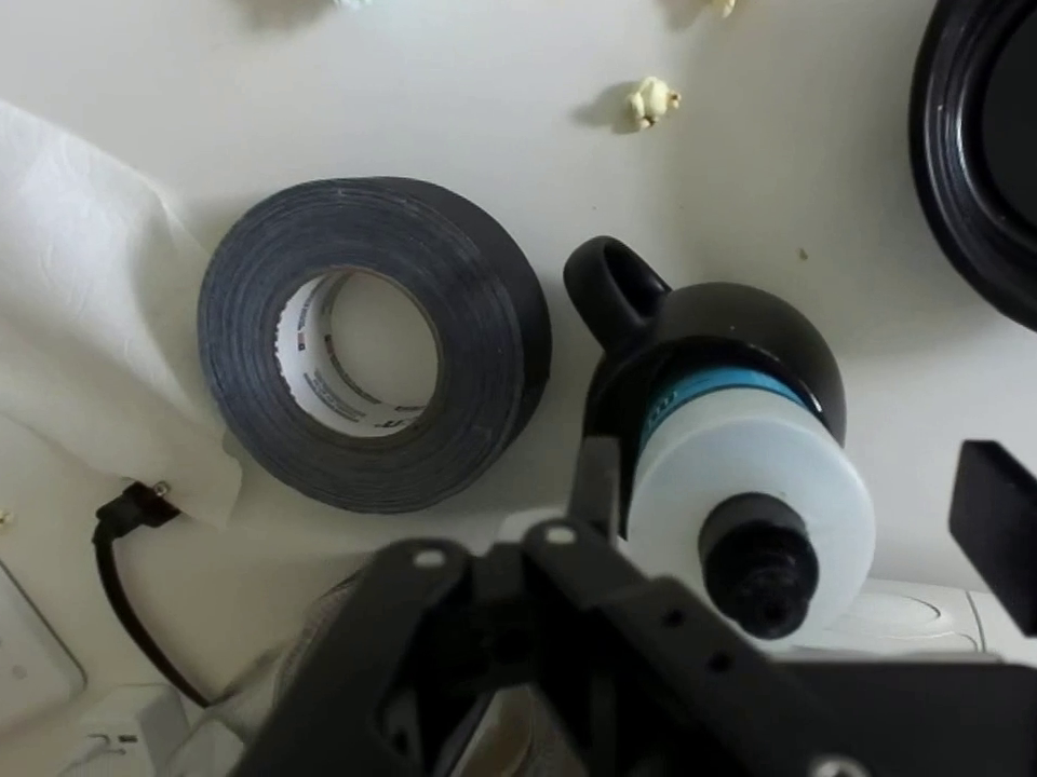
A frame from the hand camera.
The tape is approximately 0.160m in width.
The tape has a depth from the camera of 0.365m.
